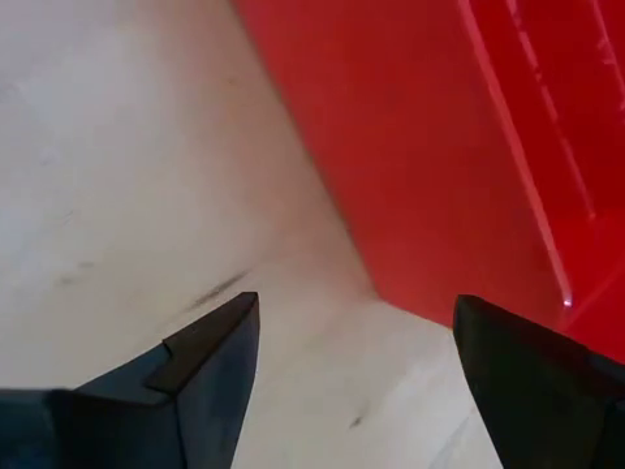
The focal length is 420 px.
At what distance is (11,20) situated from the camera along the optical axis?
0.448 ft

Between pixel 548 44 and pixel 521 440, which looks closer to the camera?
pixel 521 440

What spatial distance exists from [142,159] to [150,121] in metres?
0.01

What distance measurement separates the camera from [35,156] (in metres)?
0.14

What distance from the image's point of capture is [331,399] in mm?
189

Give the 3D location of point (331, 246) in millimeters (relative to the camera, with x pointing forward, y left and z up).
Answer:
(189, -8, -6)

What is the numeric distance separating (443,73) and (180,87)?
99 millimetres

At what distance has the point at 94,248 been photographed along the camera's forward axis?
0.15 metres

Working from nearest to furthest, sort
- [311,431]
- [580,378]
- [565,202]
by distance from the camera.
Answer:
[580,378], [311,431], [565,202]

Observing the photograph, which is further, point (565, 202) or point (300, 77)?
point (565, 202)

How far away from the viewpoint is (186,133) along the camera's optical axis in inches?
6.36

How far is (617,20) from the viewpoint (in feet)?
0.61

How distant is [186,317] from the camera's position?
16.1cm

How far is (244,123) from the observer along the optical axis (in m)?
0.17

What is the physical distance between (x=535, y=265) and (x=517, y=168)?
0.03 meters

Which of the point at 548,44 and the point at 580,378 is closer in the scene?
the point at 580,378

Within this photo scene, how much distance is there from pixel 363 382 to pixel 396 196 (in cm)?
9.3

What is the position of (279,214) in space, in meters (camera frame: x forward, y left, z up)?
(0.178, 0.014, 0.008)

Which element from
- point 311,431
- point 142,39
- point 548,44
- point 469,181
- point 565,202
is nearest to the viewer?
point 469,181

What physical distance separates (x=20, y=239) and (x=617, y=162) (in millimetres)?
263

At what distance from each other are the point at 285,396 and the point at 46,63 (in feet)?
0.51

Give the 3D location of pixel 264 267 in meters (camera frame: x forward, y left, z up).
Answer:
(0.175, 0.020, -0.014)

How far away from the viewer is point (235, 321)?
0.283 ft
